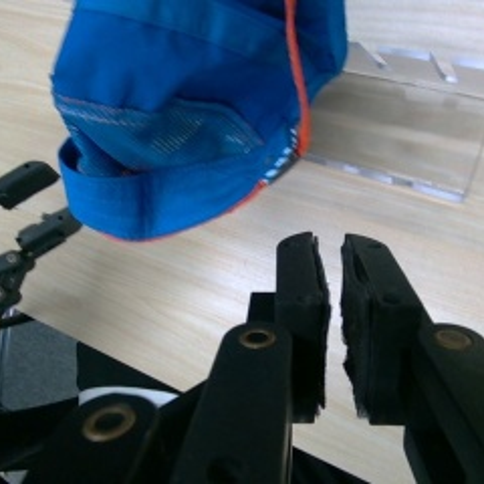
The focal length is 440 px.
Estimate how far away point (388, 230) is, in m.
0.299
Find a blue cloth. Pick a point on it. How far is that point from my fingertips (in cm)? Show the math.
Where the fingertips would meet: at (324, 267), depth: about 11.2 cm
Blue cloth: at (176, 101), depth: about 17.2 cm
Ahead = object depth - fingertip depth = 17.2 - 11.2 = 6.0 cm
Right of the fingertips: about -5.3 cm
Down from the fingertips: about -6.2 cm
Straight-line distance = sqrt(ahead^2 + right^2 + down^2) = sqrt(6.0^2 + (-5.3)^2 + (-6.2)^2) = 10.1 cm
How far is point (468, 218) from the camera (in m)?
0.280
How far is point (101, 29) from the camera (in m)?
0.143
